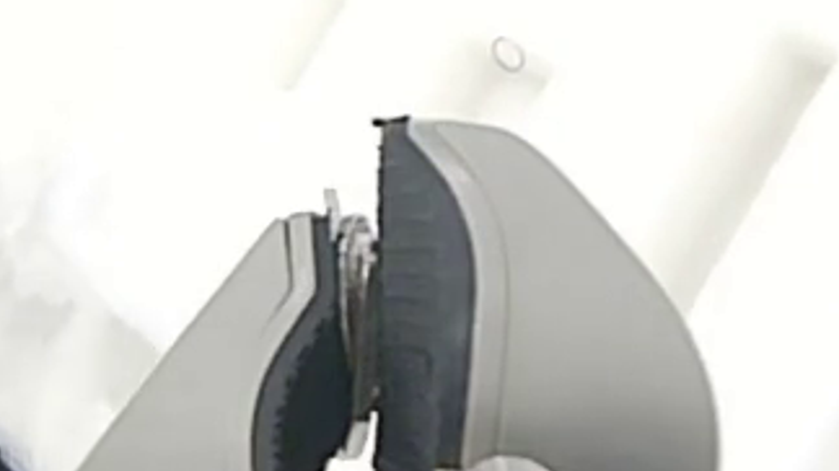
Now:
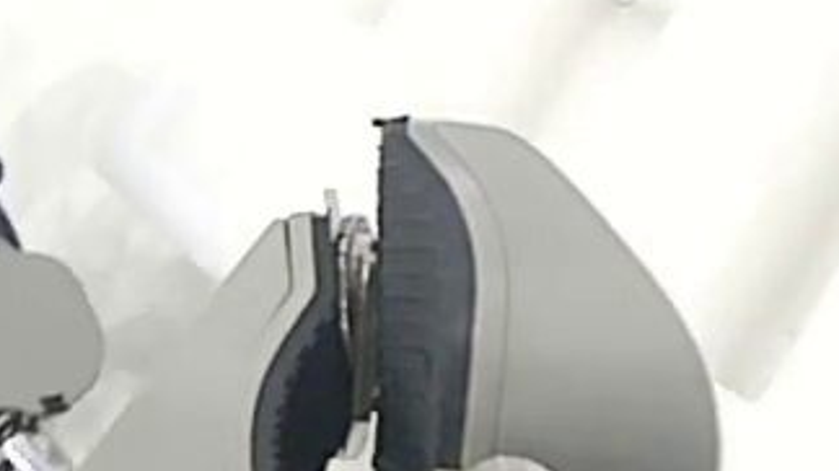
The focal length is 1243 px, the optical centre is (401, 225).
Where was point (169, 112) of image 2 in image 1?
[101, 175]
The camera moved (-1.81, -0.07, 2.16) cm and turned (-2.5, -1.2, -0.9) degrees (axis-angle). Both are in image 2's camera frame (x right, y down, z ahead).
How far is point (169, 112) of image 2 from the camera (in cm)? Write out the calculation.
In image 1: (101, 175)
Lens distortion: small
Without the rotation = (101, 175) rotated by (2.5, 1.2, 0.9) degrees = (129, 116)
Parallax in x = 129 - 169 = -40 px
Pixels from centre = 129 - 401 = -272 px
Depth = (focal length * move right - pixels from centre * move ahead) / parallax = (1243 * (-1.81) - (-272) * 2.16) / (-40) = (-2249.83 - (-587.52)) / (-40) = -1662.31 / (-40) = 41.6 cm
